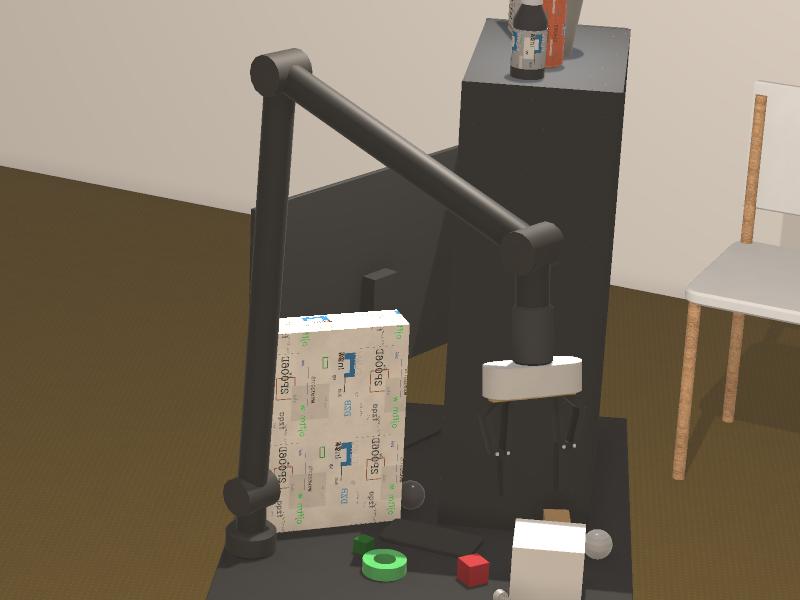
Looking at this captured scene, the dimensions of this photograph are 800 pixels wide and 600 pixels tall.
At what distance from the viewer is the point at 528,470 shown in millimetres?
3222

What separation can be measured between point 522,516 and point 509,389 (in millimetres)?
588

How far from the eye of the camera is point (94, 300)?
5.98 meters

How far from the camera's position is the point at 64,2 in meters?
6.78

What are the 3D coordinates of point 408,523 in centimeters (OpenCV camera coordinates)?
(1.2, 32.8, 324.9)

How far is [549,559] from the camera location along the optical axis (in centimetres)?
302.5

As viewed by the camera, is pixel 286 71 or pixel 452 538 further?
pixel 452 538

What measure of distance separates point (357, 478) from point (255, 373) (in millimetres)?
281

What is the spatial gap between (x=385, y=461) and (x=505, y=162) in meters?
0.49

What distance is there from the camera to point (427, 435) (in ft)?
11.64

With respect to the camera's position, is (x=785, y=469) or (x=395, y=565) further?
(x=785, y=469)

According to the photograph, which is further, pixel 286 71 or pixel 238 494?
pixel 238 494

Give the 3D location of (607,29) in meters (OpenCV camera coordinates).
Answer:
(0.315, -0.410, 3.358)

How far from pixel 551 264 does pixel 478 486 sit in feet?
2.02

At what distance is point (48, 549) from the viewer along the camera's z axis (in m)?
4.61

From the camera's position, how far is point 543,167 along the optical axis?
120.54 inches

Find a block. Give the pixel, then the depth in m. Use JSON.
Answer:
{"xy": [473, 570], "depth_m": 3.081}

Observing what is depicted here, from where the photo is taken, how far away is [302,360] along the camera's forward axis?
313.4 centimetres
